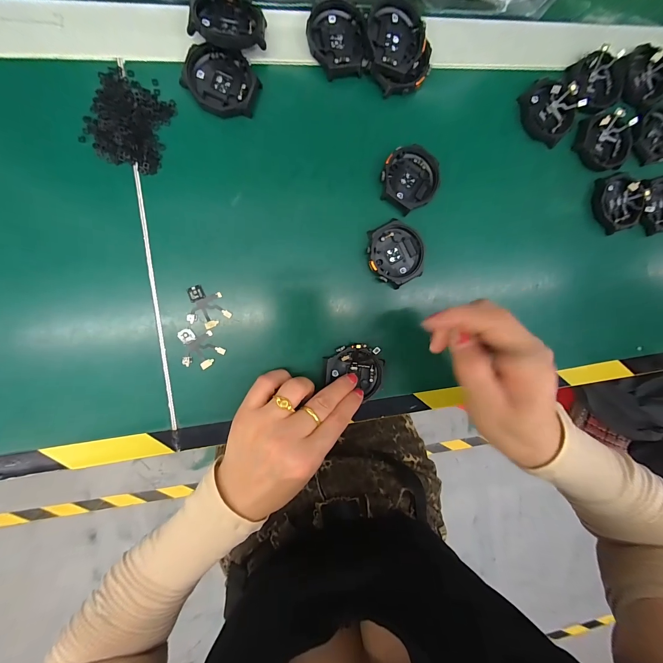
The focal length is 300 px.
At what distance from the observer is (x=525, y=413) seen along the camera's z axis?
171mm

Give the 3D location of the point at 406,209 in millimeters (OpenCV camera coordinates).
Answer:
(65, -105, 256)

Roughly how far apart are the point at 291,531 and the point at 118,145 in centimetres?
40.4

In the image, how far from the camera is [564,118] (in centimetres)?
27.8

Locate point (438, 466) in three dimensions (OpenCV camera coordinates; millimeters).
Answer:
(461, 585, 1280)

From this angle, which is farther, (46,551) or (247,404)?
(46,551)

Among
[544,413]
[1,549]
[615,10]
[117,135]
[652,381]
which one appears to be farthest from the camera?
[1,549]

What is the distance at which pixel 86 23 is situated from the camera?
0.714 ft

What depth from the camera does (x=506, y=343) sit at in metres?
0.16

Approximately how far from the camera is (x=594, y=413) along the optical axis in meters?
0.64

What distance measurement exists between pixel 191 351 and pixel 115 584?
19.7 cm

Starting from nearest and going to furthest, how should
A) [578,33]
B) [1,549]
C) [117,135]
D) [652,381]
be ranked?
[117,135] → [578,33] → [652,381] → [1,549]

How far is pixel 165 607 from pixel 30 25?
447 mm

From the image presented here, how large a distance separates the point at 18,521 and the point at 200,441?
1.26 metres

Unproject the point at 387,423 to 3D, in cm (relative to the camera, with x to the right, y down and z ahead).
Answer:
(8.6, 14.2, 45.6)

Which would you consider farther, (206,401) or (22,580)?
(22,580)

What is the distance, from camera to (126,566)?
24.2cm

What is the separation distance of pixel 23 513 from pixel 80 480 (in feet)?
0.68

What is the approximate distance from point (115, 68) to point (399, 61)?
0.717ft

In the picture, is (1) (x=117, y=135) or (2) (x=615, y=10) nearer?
(1) (x=117, y=135)

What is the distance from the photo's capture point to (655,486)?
0.23m

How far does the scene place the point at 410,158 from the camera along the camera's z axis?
25.5 centimetres

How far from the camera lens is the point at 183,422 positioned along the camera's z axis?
0.24 m
